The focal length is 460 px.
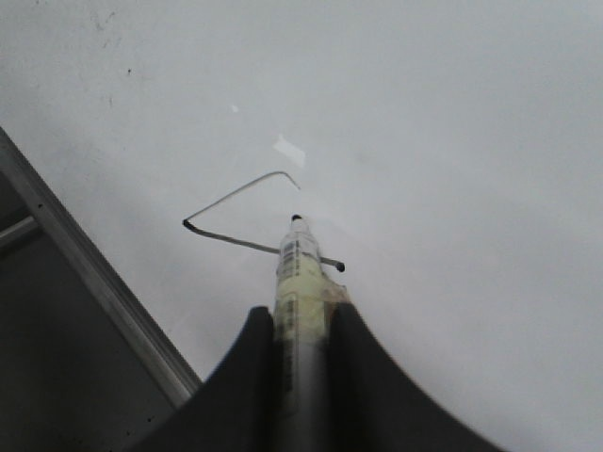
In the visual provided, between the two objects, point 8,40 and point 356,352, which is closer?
point 356,352

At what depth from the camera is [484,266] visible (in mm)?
166

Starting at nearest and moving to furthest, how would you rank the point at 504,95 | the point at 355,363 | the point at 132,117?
the point at 355,363
the point at 504,95
the point at 132,117

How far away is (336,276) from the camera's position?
0.193 metres

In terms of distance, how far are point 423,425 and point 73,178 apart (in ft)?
0.868

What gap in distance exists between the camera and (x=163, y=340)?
0.759ft

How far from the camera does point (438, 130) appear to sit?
175 millimetres

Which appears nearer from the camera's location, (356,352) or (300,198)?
(356,352)

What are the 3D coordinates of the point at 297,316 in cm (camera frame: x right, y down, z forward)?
(-0.2, 2.5, 11.3)

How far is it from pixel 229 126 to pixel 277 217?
52 mm

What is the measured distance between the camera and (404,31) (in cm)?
18.3

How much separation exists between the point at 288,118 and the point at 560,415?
0.153m

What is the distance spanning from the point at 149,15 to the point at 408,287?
7.86 inches

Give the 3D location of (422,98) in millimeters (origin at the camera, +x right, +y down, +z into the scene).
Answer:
(45, -45, 178)

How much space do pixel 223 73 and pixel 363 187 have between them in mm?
94

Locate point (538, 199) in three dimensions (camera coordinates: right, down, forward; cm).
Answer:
(7.9, -0.6, 15.8)

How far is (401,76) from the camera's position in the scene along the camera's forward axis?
0.182 meters

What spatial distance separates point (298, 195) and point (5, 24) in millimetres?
268

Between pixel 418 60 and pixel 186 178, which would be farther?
pixel 186 178

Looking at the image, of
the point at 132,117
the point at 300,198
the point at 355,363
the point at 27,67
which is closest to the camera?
the point at 355,363

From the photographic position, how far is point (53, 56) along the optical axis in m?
0.293

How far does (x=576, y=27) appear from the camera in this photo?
154mm

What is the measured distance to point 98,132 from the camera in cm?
26.8
